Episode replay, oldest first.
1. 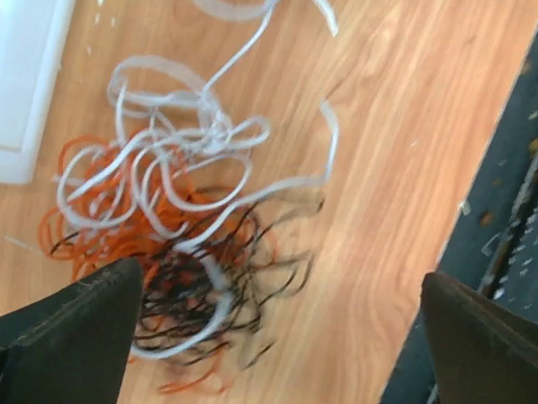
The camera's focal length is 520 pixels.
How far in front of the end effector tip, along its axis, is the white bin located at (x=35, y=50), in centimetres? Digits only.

10.7

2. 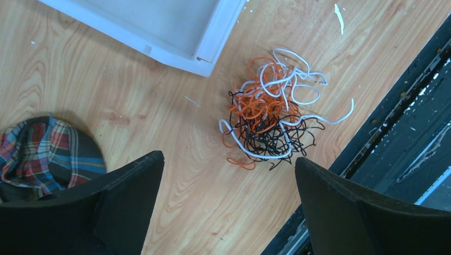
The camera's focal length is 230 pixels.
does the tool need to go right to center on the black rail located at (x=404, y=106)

yep

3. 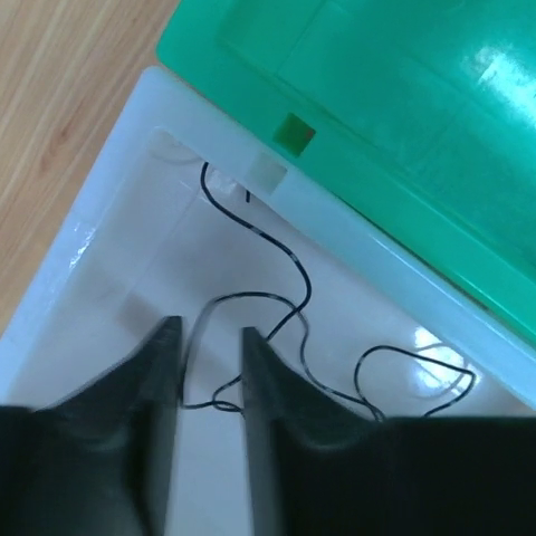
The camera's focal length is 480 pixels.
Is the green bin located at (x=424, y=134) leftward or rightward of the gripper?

right

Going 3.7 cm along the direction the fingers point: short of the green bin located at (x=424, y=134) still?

yep

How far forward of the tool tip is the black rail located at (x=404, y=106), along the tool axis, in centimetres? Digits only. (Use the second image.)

14.2

